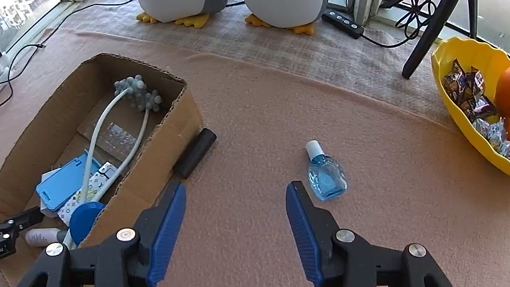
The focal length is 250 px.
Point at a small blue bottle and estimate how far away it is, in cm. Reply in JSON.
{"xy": [327, 178], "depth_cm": 20.2}
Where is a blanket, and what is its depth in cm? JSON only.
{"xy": [411, 205], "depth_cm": 18.4}
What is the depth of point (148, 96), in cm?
25.2
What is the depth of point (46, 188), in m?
0.201
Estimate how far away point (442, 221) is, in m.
0.166
